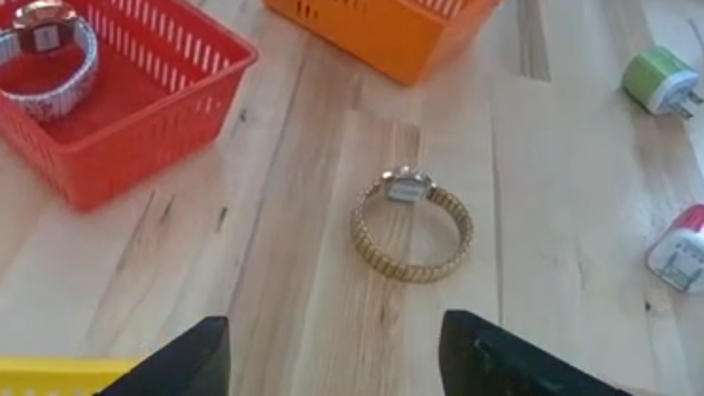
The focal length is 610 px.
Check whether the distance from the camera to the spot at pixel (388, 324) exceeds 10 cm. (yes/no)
Yes.
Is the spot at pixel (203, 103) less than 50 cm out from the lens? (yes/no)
Yes.
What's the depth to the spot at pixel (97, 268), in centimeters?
26.1
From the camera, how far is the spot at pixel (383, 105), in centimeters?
38.4
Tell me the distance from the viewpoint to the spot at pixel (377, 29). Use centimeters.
37.9
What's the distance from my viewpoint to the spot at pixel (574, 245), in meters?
0.337
